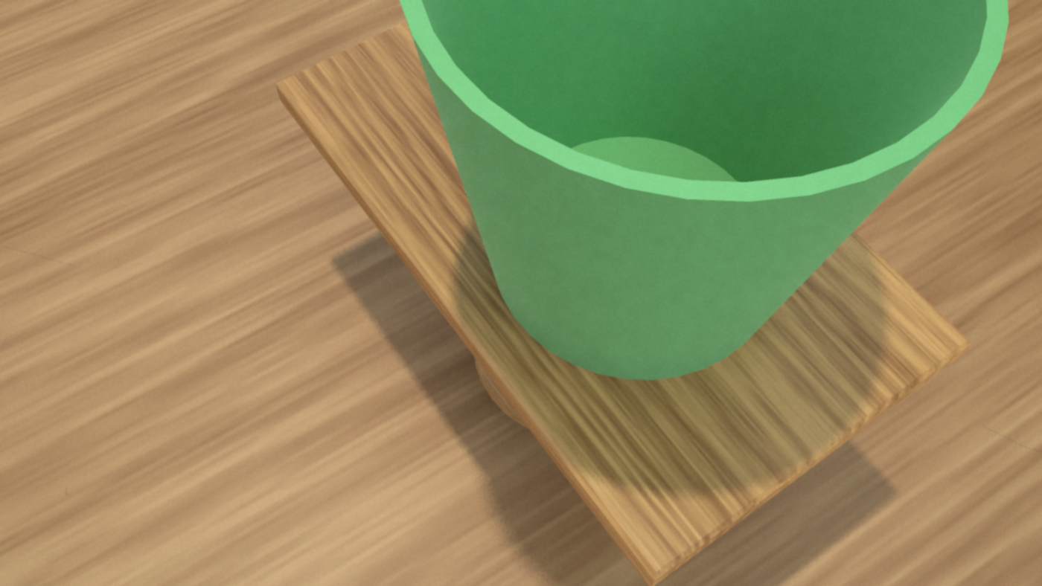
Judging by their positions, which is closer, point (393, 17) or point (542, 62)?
point (542, 62)

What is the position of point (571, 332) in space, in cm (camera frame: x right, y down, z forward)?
(0.9, 0.7, 18.5)

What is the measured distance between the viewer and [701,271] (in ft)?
0.48

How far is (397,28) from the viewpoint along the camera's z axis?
0.25 metres

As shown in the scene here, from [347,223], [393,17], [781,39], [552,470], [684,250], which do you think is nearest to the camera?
[684,250]

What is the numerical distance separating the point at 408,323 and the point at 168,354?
6.9 centimetres

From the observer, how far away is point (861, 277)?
0.21m

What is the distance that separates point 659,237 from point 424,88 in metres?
0.12

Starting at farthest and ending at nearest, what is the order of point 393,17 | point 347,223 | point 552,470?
point 393,17 > point 347,223 > point 552,470

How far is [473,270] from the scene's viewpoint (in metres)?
0.21

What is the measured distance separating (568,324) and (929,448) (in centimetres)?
14.2

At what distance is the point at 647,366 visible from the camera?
0.19 m

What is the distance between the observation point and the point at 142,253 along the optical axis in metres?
0.30

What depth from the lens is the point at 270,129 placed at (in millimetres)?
324

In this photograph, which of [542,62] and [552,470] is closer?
[542,62]

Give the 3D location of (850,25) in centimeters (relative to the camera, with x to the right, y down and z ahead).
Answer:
(6.0, -4.8, 17.9)

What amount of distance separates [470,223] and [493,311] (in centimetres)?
2.3

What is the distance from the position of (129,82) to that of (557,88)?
18.8 centimetres

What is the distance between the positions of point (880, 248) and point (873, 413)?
0.12 metres

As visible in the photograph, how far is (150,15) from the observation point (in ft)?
1.15

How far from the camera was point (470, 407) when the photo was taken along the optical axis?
0.28 meters

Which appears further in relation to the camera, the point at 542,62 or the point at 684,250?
the point at 542,62

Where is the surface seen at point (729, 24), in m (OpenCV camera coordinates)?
(0.042, -0.054, 0.200)
